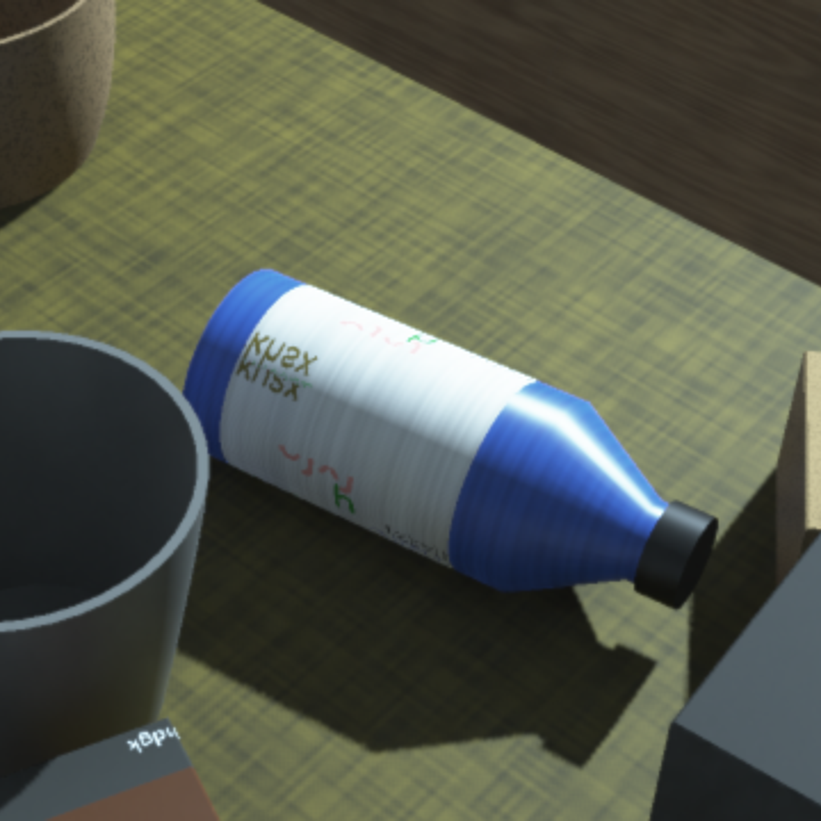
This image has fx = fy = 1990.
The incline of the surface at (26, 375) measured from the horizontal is 82 deg.
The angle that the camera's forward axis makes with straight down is 46 deg.
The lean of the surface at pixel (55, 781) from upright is 90 deg.
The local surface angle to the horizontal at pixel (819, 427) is 1 deg.
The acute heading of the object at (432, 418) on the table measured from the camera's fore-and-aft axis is 62 deg.
